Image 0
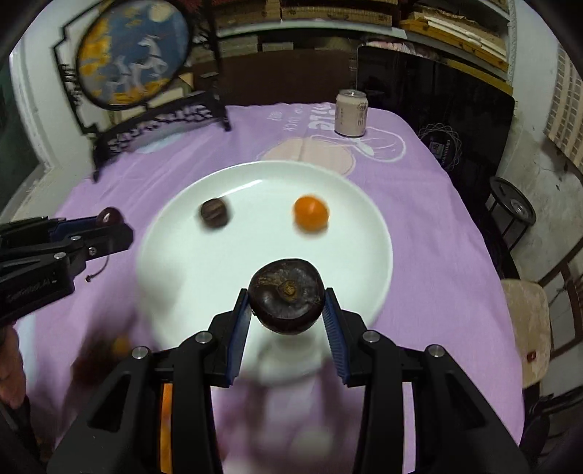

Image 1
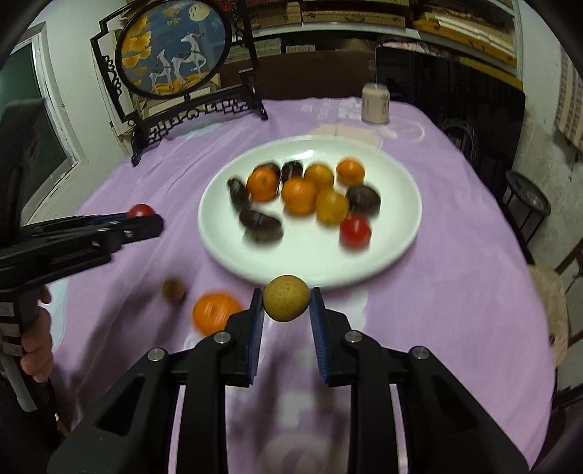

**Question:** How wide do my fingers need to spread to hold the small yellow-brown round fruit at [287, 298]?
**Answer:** Approx. 2.5 cm

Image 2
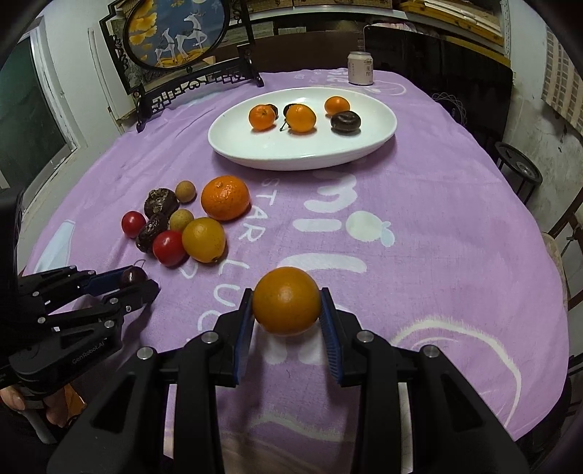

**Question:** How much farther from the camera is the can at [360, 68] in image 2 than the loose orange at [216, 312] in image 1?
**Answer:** 24.7 cm

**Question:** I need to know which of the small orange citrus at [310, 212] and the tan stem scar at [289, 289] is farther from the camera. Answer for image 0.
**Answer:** The small orange citrus

